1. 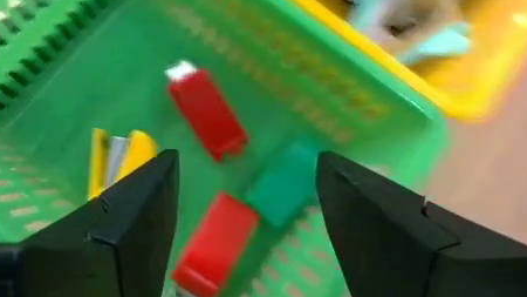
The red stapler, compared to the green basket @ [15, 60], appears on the right side in the image.
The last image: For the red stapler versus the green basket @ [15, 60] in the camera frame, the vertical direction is down.
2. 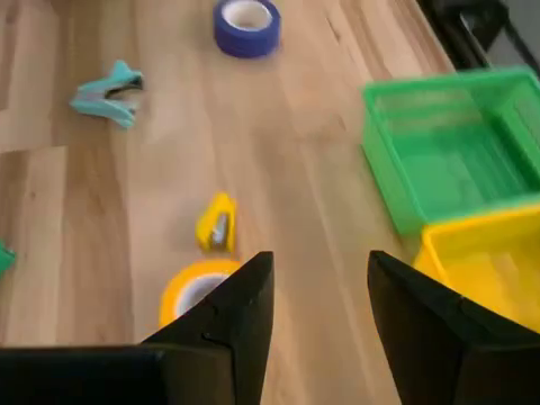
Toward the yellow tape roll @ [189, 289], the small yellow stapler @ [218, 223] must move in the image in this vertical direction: down.
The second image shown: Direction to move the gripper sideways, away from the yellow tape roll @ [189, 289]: right.
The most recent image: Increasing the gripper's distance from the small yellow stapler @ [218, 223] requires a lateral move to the right.
